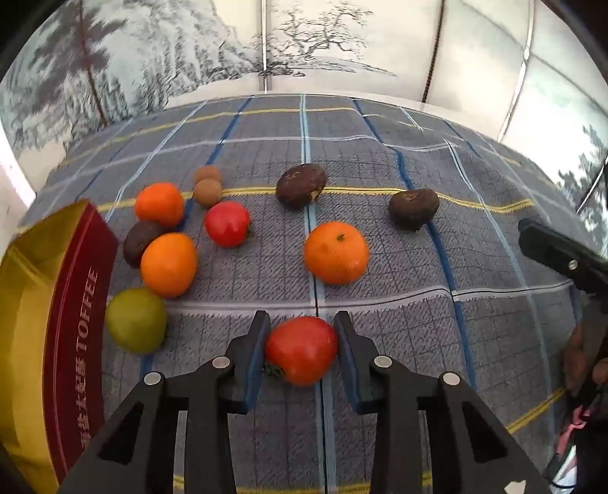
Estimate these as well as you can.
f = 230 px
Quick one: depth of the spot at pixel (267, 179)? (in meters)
about 0.209 meters
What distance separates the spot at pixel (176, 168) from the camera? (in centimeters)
about 22.5 centimeters
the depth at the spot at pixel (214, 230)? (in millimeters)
about 144 millimeters
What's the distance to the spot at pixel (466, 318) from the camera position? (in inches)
about 5.2 inches
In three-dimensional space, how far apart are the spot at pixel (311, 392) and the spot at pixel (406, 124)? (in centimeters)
about 40.7 centimeters
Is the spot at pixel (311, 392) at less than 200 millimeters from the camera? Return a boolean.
true
